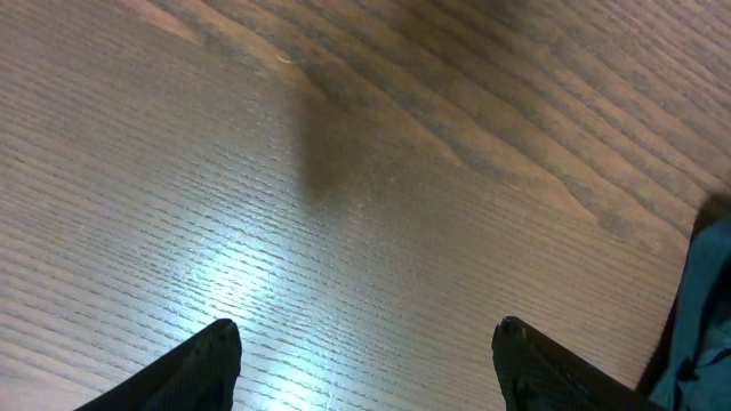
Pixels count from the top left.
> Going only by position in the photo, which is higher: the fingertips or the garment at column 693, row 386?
In the photo, the fingertips appear higher than the garment at column 693, row 386.
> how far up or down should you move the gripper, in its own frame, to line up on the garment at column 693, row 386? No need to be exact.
The gripper should go 0.13 meters down.
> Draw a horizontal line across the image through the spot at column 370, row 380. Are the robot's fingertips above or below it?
In the image, the robot's fingertips are above the spot at column 370, row 380.
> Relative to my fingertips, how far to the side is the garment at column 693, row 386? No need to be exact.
Maybe 0.20 meters right.
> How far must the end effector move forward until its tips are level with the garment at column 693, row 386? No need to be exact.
0.09 meters from the fingertips.
